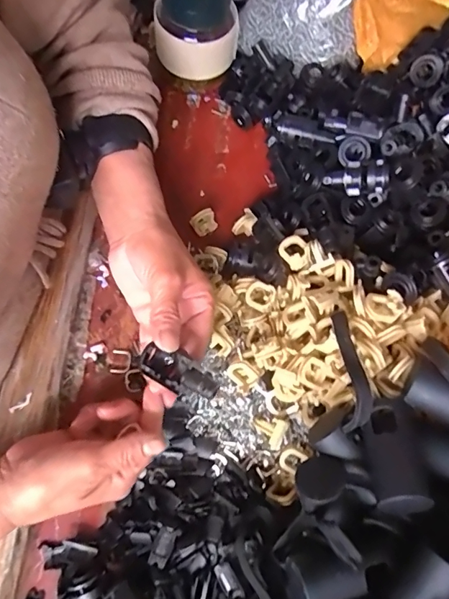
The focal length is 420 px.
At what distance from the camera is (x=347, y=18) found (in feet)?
1.25

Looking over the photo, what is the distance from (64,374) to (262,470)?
17.7cm

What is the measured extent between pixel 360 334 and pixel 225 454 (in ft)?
0.46

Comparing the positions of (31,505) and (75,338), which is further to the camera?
(75,338)

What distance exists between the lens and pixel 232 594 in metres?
0.29

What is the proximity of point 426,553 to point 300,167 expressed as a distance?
30.8cm

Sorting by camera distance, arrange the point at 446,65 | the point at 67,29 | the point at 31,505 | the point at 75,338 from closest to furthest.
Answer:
the point at 31,505 → the point at 67,29 → the point at 75,338 → the point at 446,65

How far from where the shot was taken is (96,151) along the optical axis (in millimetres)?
320

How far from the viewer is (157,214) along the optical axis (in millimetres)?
308

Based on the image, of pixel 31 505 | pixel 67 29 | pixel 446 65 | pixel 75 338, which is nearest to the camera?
pixel 31 505

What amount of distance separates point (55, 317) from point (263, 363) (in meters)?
0.17

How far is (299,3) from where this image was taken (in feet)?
1.25

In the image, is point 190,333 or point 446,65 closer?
point 190,333

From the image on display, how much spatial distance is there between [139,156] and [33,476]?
230 mm

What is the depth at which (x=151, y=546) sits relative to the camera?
30.3 cm

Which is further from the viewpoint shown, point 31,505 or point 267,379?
point 267,379

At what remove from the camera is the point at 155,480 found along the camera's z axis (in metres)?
0.33

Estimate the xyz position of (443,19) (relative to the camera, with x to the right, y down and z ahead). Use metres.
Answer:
(0.213, -0.272, 0.412)

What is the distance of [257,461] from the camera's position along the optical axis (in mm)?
332

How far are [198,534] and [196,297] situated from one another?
167 mm

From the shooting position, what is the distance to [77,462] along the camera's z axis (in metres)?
0.26

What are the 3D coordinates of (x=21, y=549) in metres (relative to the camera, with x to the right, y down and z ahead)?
(-0.146, 0.180, 0.304)

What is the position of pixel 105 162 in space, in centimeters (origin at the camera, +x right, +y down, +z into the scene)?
(-8.9, -10.2, 31.6)
